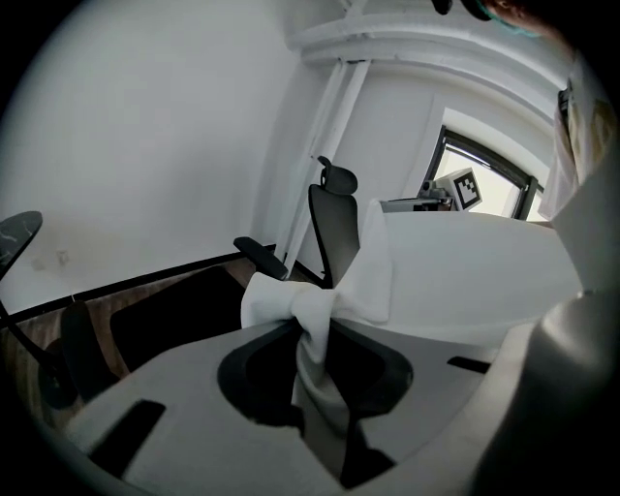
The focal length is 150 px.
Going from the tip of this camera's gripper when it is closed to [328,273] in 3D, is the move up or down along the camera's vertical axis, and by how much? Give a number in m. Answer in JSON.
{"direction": "down", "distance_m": 0.061}

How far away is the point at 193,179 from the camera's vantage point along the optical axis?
2.601ft

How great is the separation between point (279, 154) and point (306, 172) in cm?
38.8

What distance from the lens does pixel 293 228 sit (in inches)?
54.24

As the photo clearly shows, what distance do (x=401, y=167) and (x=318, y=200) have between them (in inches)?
30.74

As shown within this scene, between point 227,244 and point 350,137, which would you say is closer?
point 350,137

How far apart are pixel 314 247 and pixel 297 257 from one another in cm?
26.7

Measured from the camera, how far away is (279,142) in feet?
3.736

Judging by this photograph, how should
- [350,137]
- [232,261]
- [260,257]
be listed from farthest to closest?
[232,261], [350,137], [260,257]

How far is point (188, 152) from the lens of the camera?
2.217ft

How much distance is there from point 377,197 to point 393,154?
1.131 ft

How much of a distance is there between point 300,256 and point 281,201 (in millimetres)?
640

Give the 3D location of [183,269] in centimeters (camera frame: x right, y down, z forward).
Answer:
(-114.2, 20.8, 107.6)

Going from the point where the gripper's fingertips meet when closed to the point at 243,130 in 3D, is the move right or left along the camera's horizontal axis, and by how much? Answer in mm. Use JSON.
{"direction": "left", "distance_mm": 500}

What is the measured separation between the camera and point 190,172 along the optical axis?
29.69 inches

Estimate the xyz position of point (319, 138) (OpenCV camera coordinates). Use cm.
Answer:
(7.2, -82.9, 96.1)

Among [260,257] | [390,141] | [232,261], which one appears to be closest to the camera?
[260,257]

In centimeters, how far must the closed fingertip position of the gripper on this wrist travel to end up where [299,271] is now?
163.6

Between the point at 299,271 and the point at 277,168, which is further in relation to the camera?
the point at 299,271

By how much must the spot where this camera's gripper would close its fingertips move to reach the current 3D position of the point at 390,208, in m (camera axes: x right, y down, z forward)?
(0.127, -0.117, 0.112)

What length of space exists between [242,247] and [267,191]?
1006 mm

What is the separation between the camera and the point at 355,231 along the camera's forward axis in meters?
0.872

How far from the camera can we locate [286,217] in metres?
1.352

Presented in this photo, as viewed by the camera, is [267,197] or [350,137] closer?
[350,137]

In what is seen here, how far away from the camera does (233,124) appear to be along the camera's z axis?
0.787m

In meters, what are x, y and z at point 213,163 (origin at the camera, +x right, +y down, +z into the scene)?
(-0.681, -0.594, 0.844)

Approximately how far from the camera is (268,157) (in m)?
1.153
